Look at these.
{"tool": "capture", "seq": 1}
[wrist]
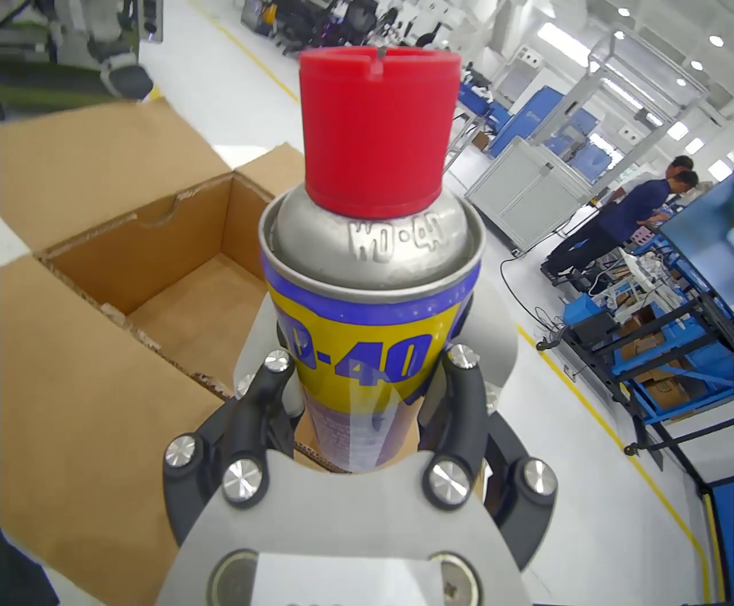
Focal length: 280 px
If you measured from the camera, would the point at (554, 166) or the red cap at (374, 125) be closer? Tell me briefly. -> The closer one is the red cap at (374, 125).
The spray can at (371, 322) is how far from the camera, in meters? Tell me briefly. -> Roughly 0.07 metres from the viewpoint.
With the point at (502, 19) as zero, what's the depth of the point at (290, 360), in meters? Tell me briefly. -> Around -3.83 metres, I think.
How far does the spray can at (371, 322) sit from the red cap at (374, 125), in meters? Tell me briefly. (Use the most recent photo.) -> Straight line: 0.04 metres.
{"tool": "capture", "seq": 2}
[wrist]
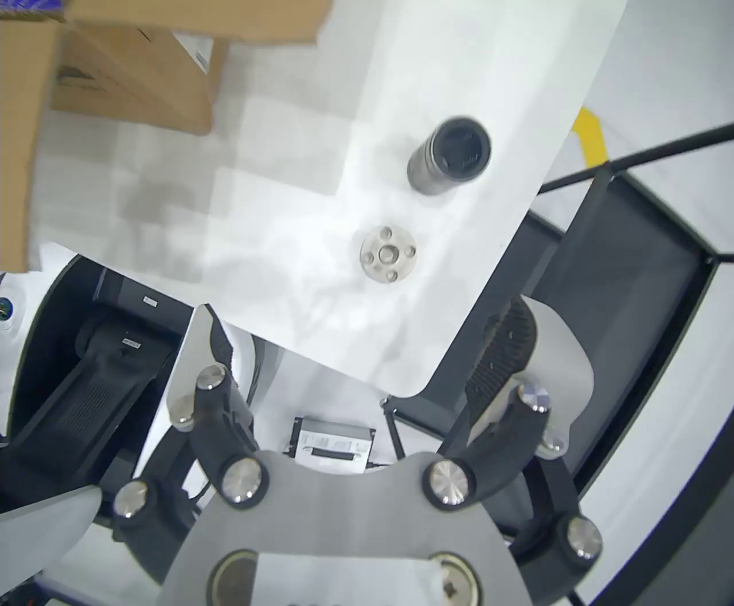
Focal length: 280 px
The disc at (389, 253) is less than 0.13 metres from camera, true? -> no
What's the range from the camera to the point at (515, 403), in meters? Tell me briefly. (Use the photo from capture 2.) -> 0.07 metres or so.
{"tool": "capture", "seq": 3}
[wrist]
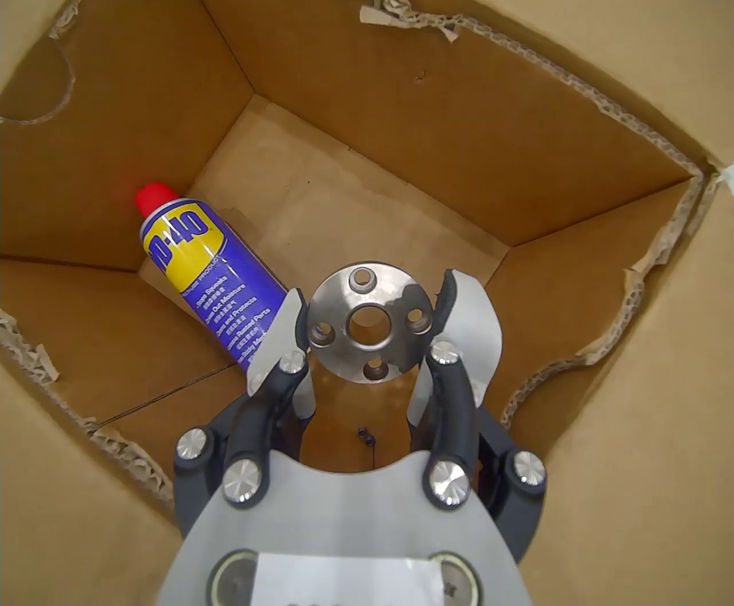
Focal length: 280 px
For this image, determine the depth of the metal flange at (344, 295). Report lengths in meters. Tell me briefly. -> 0.11 metres from the camera.
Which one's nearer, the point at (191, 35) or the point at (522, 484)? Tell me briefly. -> The point at (522, 484) is nearer.
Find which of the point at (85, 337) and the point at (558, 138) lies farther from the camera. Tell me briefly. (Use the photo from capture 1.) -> That's the point at (558, 138).
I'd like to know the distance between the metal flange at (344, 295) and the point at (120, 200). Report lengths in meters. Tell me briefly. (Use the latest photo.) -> It comes to 0.24 metres.
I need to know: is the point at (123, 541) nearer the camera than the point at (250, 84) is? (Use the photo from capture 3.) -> yes
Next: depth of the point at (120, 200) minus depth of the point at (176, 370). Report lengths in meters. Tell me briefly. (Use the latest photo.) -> 0.05 metres farther.
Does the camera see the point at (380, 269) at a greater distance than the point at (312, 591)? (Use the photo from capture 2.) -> yes
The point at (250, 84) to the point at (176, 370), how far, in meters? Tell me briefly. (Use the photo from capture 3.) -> Just about 0.27 metres.
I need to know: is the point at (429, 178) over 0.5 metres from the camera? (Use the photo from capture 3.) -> no
